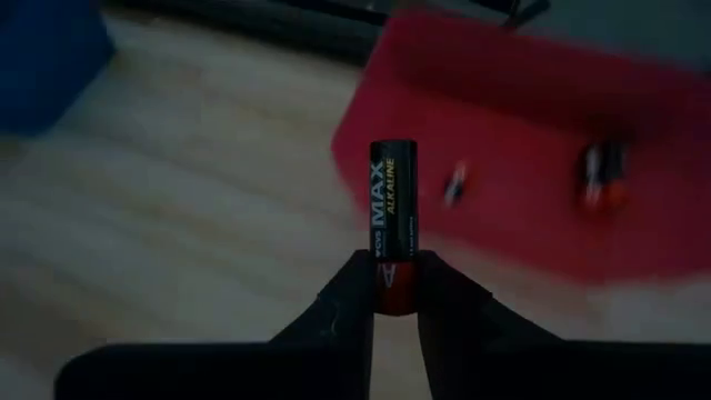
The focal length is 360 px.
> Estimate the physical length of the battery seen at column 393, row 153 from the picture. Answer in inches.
1.8 inches.
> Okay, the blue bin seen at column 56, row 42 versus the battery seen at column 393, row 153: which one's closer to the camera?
The battery.
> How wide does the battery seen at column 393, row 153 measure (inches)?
0.5 inches.
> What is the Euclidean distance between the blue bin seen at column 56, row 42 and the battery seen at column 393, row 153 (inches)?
11.5 inches.
